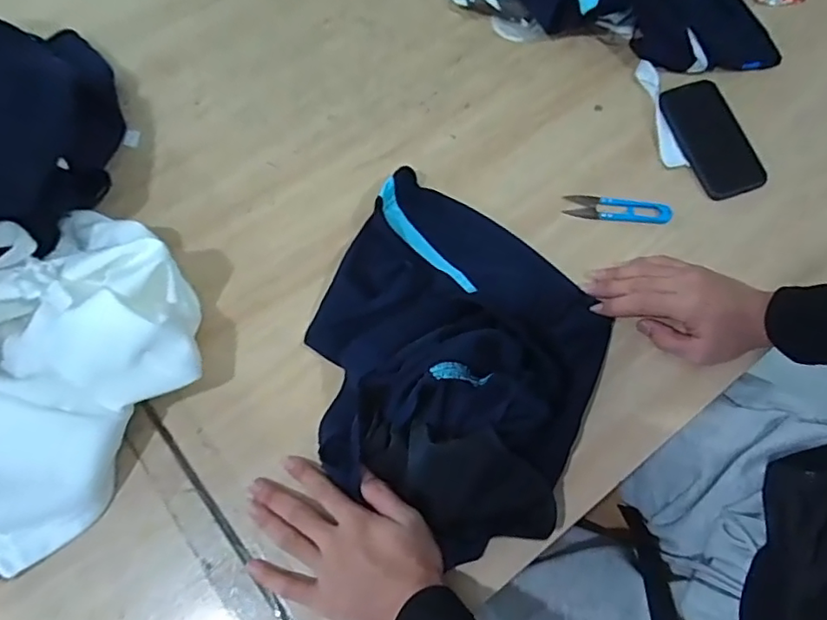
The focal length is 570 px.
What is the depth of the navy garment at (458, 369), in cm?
54.2
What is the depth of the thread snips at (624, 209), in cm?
63.9
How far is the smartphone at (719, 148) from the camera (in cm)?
67.0
